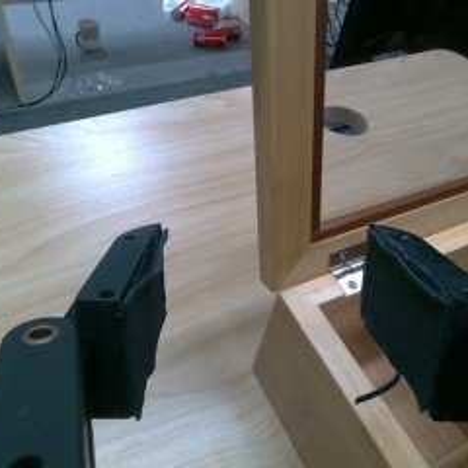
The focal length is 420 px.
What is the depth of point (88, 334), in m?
0.071
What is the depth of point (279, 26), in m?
0.132
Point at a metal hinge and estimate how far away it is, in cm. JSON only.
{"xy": [348, 260], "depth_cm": 19.0}
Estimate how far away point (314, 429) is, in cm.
17.9
